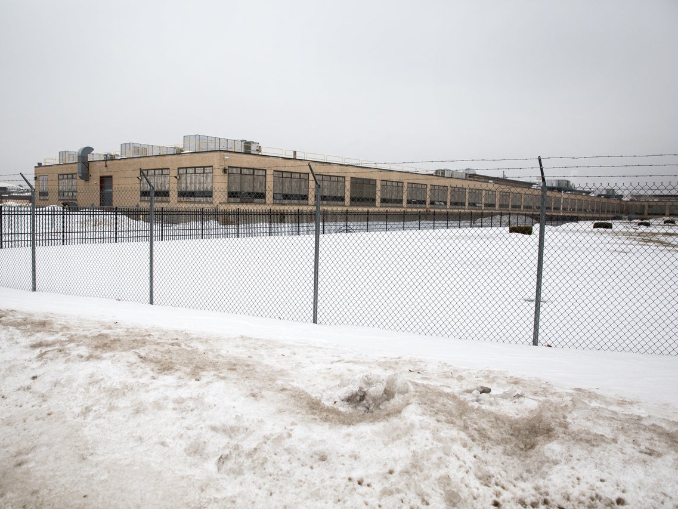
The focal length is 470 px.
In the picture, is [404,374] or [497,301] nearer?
[404,374]

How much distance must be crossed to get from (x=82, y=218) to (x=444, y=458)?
1401 inches

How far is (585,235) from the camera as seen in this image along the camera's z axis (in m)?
28.7

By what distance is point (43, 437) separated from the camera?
360 cm

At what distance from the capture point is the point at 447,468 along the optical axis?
3.16 metres

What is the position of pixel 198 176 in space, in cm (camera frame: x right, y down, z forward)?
(-1305, -724, 4339)

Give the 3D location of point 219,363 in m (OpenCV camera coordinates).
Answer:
(-1.31, 1.19, 5.14)

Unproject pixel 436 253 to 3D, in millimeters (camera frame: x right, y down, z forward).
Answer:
(3790, -47, 18397)

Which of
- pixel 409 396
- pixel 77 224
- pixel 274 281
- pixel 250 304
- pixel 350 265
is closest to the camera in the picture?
pixel 409 396

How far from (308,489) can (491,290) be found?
366 inches

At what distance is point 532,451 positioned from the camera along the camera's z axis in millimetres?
3380

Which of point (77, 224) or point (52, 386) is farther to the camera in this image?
point (77, 224)

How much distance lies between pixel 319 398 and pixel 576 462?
2084 mm

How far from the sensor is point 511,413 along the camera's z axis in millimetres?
3940

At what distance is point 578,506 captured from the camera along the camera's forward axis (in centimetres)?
285

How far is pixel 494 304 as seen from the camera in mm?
9967

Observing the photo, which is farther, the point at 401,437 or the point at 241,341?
the point at 241,341

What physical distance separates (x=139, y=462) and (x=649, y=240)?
98.8ft

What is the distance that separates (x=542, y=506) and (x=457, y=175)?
237ft

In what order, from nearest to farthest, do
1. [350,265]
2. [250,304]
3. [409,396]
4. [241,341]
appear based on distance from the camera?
[409,396], [241,341], [250,304], [350,265]

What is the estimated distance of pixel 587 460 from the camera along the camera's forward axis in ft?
10.7

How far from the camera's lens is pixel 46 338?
5718 millimetres

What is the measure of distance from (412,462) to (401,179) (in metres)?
52.7
